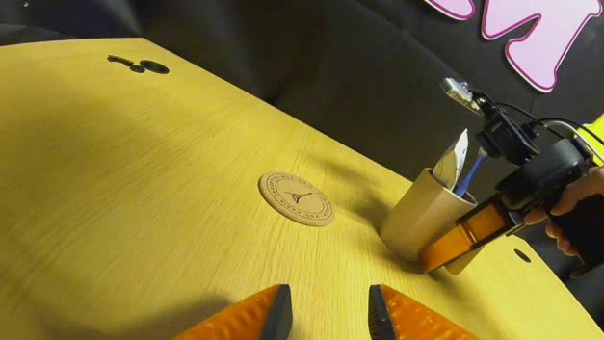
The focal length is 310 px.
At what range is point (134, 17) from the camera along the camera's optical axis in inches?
19.72

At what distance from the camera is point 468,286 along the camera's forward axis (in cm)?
31.4

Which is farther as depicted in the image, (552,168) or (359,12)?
(359,12)

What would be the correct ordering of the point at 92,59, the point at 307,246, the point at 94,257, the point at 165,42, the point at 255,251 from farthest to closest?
the point at 165,42, the point at 92,59, the point at 307,246, the point at 255,251, the point at 94,257

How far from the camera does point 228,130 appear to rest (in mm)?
389

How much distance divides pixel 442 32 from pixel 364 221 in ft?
1.25

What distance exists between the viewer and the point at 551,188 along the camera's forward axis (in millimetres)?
194

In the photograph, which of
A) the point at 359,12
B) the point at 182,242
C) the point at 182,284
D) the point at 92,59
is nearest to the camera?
the point at 182,284

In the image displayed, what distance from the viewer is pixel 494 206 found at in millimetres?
244

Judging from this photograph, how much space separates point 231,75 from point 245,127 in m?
0.21

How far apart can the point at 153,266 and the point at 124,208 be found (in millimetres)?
53

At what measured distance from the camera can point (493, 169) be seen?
1.921ft

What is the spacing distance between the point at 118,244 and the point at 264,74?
47.5cm

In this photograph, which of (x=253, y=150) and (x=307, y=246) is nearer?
(x=307, y=246)

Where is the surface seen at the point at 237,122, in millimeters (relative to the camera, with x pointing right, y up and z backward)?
(-93, 75, -430)

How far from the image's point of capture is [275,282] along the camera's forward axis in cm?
19.7

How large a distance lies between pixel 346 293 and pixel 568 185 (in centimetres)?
21.3

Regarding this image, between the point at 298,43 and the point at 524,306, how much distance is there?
2.012ft

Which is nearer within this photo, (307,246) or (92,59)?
(307,246)

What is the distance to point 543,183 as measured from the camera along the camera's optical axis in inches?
7.62

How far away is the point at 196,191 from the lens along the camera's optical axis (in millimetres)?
246

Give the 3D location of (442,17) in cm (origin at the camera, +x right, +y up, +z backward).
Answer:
(23.0, 29.0, -41.8)

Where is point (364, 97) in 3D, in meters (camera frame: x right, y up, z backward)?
(0.114, 0.151, -0.544)
